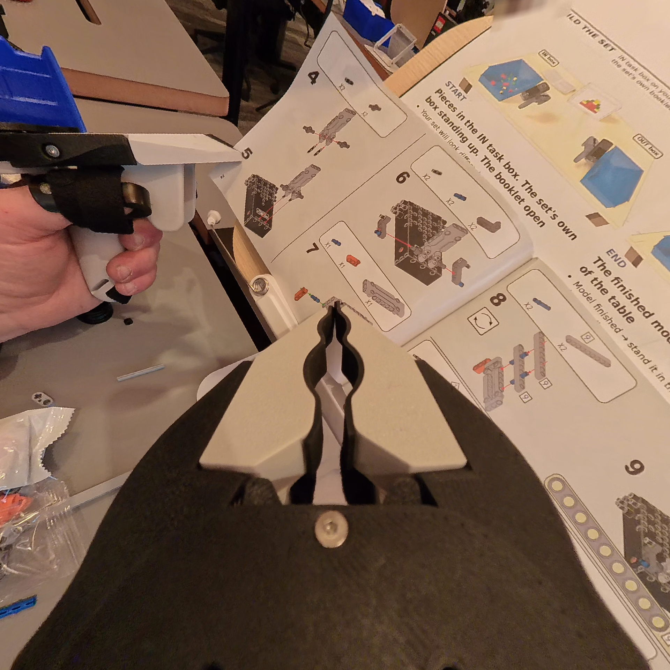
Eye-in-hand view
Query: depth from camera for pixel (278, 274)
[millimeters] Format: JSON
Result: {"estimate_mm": 171}
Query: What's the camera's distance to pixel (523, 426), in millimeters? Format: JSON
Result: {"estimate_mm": 139}
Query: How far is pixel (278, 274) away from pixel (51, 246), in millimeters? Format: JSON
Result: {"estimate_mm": 151}
